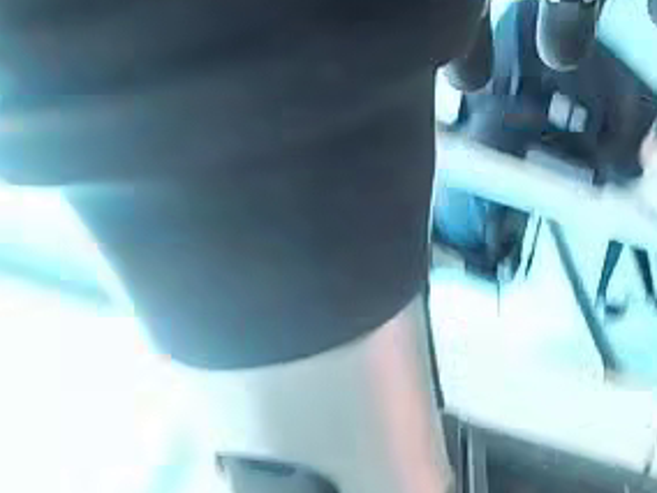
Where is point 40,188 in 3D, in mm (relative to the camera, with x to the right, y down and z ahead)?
(-26, -5, 67)

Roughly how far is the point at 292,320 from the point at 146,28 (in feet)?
0.10

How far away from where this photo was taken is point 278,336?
70mm

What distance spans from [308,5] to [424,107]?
0.051 feet

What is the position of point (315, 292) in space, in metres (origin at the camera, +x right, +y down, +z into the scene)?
(-0.001, 0.004, 0.068)

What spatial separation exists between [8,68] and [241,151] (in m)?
0.02

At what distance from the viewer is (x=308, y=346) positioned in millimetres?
71

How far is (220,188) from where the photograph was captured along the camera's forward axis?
62mm

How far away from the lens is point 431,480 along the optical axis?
88 mm

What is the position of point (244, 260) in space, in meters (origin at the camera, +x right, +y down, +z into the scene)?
(-0.008, 0.001, 0.066)

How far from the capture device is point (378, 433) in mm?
77

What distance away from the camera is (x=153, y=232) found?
0.07 meters

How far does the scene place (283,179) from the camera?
62 mm

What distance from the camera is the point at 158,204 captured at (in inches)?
2.50

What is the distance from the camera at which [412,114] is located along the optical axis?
0.212ft
